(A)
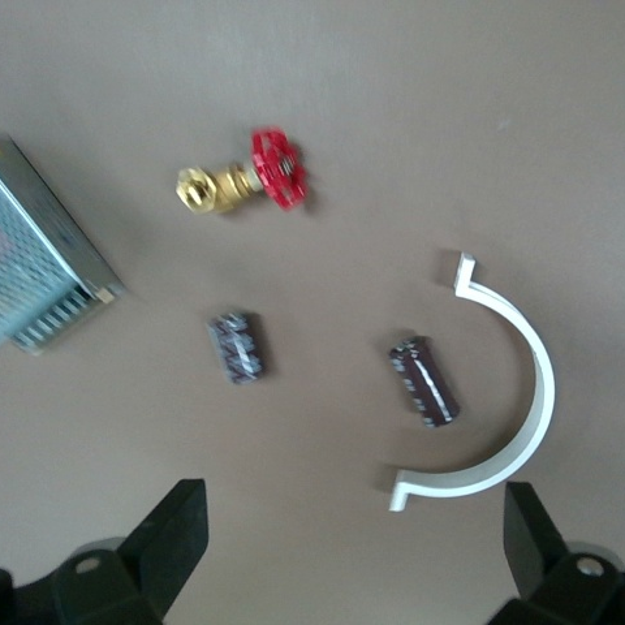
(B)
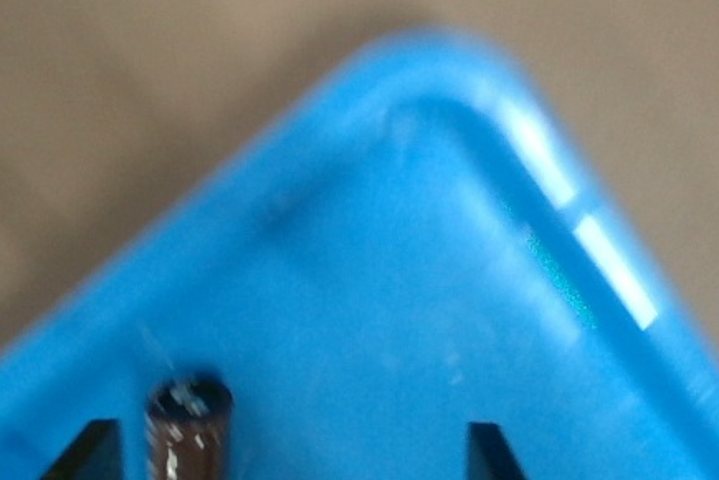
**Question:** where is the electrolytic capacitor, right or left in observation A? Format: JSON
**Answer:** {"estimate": "right"}

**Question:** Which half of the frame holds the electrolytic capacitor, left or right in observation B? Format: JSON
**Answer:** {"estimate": "left"}

